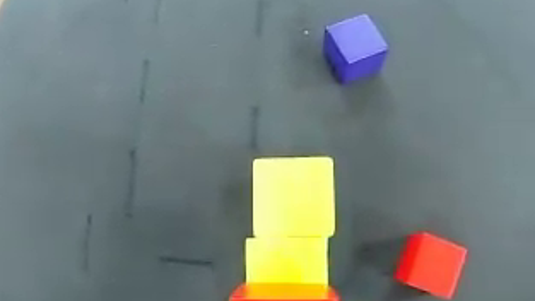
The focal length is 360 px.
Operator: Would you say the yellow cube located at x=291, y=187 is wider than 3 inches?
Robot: no
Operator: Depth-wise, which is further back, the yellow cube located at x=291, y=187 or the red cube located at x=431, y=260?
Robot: Farther: the red cube
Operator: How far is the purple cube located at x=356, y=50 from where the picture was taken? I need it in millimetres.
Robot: Its depth is about 208 millimetres.
